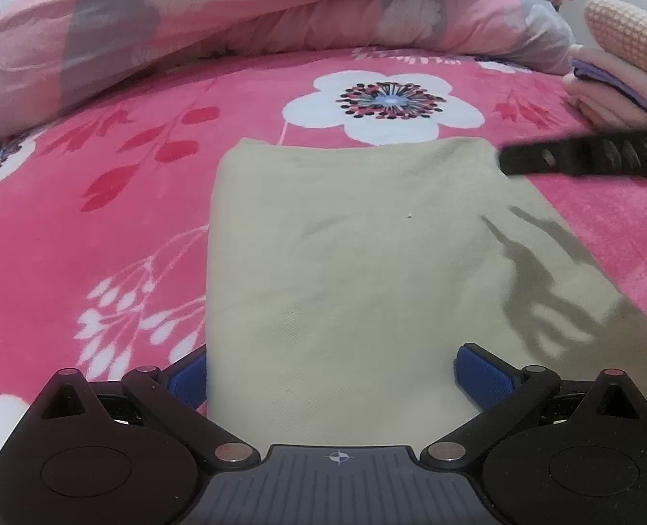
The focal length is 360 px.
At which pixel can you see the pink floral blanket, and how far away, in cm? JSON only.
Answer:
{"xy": [122, 216], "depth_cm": 25.0}

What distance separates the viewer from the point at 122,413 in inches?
3.21

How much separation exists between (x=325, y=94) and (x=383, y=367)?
38.4cm

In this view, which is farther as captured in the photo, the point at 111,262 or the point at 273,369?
the point at 111,262

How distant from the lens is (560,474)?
0.04 meters

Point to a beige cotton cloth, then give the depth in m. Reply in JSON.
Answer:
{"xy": [339, 259], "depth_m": 0.170}

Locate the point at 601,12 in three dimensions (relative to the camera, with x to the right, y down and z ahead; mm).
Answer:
(391, -361, 302)

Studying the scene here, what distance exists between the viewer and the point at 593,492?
0.04 m

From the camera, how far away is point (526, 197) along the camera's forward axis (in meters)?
0.21

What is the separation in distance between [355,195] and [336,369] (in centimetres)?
10.5

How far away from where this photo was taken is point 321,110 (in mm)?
390

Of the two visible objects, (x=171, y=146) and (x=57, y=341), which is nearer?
(x=57, y=341)

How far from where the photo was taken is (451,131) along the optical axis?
0.35m

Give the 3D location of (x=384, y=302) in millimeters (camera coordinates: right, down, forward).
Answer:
(27, 18, 157)

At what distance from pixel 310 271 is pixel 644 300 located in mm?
241

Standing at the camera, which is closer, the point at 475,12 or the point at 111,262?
the point at 111,262

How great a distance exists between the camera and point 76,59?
35.9 centimetres

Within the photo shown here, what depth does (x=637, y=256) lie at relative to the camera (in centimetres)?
21.6

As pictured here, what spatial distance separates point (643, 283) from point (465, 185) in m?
0.17
